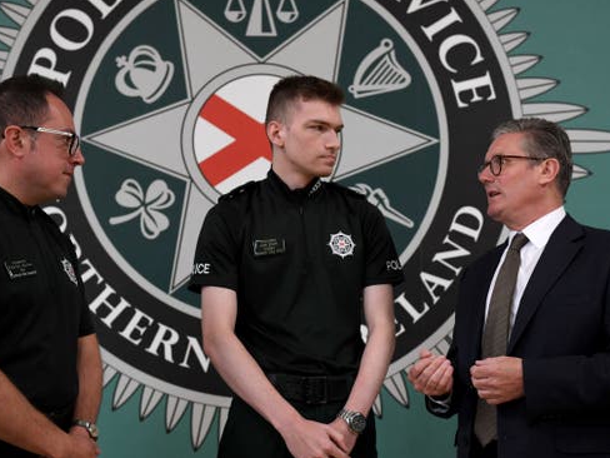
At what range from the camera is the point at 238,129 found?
11.0 feet

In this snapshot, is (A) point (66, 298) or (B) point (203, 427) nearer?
(A) point (66, 298)

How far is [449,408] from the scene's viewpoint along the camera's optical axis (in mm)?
2292

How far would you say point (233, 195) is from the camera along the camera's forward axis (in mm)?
2573

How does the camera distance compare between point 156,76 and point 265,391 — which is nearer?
point 265,391

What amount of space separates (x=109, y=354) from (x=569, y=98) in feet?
6.96

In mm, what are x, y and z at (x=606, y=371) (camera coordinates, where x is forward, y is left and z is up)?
(1918, -705, -332)

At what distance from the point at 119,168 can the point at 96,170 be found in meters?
0.09

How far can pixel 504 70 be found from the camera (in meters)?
3.34

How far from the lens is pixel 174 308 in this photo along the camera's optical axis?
10.7 feet

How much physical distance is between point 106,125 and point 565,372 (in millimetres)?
2123

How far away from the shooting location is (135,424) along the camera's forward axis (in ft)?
10.6

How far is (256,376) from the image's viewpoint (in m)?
2.28

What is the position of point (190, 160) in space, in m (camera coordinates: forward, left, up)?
(3.32, 0.47, 0.28)

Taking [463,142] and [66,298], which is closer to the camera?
[66,298]

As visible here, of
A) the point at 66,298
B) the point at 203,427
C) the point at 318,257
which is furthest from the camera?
the point at 203,427

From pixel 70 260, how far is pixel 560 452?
4.39 ft

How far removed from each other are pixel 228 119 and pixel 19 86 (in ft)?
4.39

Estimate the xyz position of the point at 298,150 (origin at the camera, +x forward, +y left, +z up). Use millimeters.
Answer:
(2529, 22, 242)

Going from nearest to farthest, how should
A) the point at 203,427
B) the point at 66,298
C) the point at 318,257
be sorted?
the point at 66,298
the point at 318,257
the point at 203,427

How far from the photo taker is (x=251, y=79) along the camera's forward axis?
3345 mm

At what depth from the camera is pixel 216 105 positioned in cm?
334

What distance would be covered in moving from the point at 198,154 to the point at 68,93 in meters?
0.59
